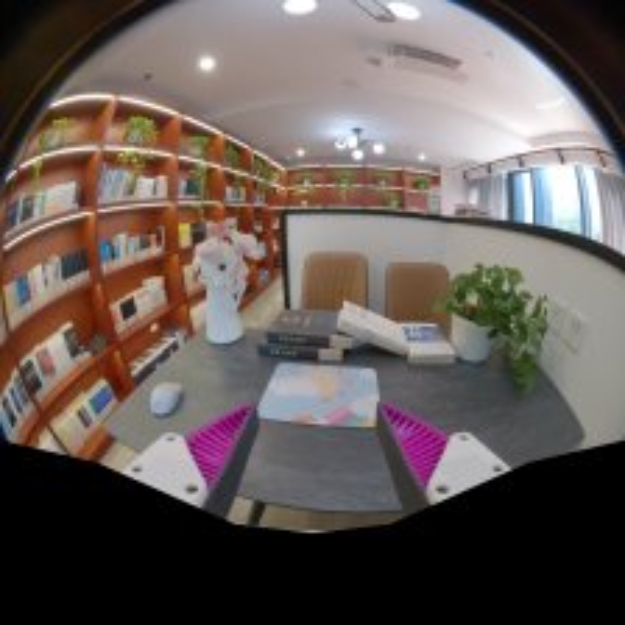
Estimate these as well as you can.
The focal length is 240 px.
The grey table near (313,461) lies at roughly 352 mm from the camera.
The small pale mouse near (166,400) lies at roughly 440 mm from the camera.
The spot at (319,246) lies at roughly 1608 mm from the camera.
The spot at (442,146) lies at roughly 2451 mm from the camera.
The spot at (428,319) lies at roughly 1254 mm from the camera.
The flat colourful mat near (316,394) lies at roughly 514 mm from the camera.
